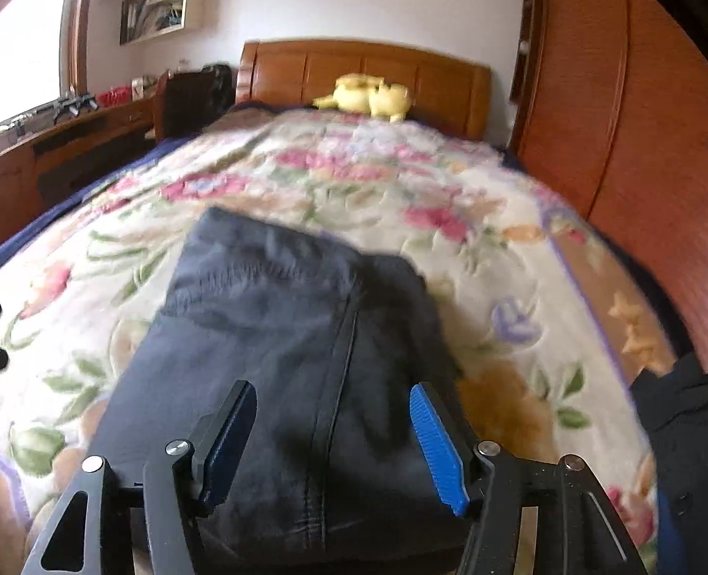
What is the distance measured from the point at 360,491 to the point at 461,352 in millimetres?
240

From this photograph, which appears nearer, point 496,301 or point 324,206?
point 496,301

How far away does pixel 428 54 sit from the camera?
1.31 metres

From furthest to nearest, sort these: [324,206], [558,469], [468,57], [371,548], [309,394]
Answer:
[468,57] → [324,206] → [309,394] → [371,548] → [558,469]

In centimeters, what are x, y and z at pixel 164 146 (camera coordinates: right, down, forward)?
(-72.4, -56.5, 97.1)

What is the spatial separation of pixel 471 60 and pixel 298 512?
1.96 m

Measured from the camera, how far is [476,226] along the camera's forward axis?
0.59m

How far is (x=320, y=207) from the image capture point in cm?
58.7

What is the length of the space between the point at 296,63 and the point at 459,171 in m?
1.17

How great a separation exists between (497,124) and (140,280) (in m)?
1.85

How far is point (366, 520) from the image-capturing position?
0.11 m

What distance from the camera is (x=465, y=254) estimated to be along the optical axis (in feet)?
1.62

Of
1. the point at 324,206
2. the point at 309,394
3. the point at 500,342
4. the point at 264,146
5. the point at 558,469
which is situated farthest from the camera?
the point at 264,146

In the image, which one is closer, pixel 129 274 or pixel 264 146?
pixel 129 274

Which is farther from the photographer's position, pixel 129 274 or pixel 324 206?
pixel 324 206

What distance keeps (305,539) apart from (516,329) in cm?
34.7

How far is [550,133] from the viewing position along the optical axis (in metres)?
0.94

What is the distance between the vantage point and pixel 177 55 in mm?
1363

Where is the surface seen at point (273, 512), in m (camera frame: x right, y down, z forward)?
(-0.033, 0.096, 0.106)

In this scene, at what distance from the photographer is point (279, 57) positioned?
4.474 feet

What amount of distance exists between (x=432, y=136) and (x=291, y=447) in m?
1.37

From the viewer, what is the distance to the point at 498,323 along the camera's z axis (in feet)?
1.21

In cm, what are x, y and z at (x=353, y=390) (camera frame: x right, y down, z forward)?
(0.0, 5.5, 16.3)
